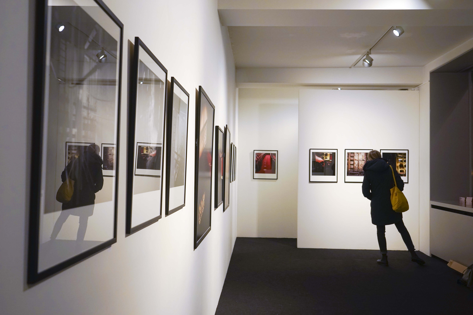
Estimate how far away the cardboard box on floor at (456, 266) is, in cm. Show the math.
Edges: (448, 262), (465, 270)
Physical size ≈ 29.6 cm
Size in pixels = √((465 - 448)² + (270 - 262)²) = 19 px
Focal length ≈ 340 px
Depth = focal length × physical size / size in pixels = 340 × 29.6 / 19 = 529.7 cm
